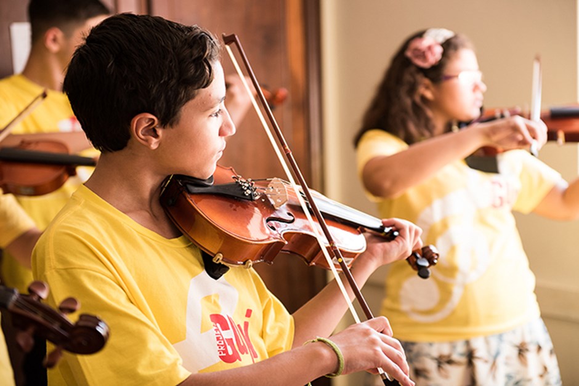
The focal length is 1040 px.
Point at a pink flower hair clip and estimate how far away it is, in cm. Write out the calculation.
Position in the image: (428, 47)
Opposite edges: (411, 61), (448, 30)
Span in pixels = √((448 − 411)² + (61 − 30)²) = 48 px
Physical span ≈ 12.5 cm
Distance = focal length × physical span ÷ span in pixels = 1040 × 12.5 ÷ 48 = 270.8 cm
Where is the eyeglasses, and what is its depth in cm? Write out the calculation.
Position in the image: (466, 77)
Opposite edges: (441, 78), (481, 76)
Span in pixels = √((481 − 441)² + (78 − 76)²) = 40 px
Physical span ≈ 10.2 cm
Distance = focal length × physical span ÷ span in pixels = 1040 × 10.2 ÷ 40 = 265.2 cm
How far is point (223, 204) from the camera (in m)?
1.809
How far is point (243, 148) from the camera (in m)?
3.498
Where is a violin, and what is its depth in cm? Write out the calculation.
Position in the image: (268, 221)
Opposite edges: (160, 197), (436, 253)
Span in pixels = √((436 − 160)² + (253 − 197)²) = 282 px
Physical span ≈ 49.9 cm
Distance = focal length × physical span ÷ span in pixels = 1040 × 49.9 ÷ 282 = 184.0 cm
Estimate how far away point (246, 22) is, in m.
3.488
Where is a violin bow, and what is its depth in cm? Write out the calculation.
Position in the image: (536, 98)
Opposite edges: (535, 156), (538, 54)
Span in pixels = √((538 − 535)² + (156 − 54)²) = 102 px
Physical span ≈ 25.3 cm
Distance = focal length × physical span ÷ span in pixels = 1040 × 25.3 ÷ 102 = 258.0 cm
